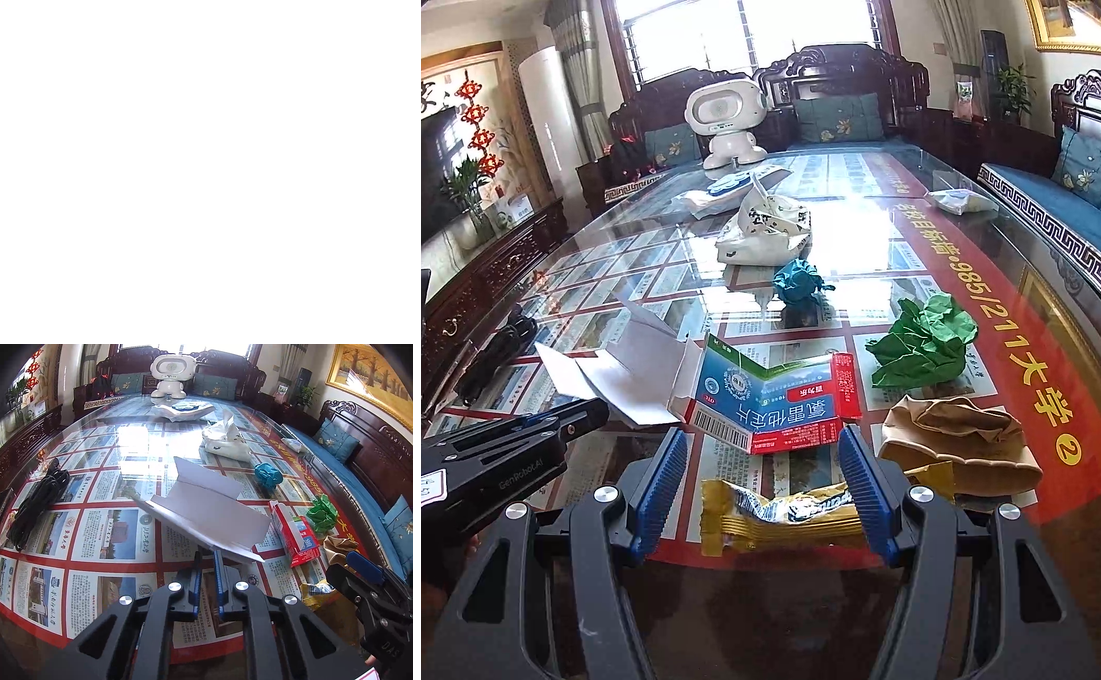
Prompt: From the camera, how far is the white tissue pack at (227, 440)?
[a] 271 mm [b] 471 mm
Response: a

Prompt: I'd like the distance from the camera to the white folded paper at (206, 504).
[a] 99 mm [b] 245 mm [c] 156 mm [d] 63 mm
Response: c

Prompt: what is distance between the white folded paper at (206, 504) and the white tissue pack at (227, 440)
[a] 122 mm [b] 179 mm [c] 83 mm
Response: b

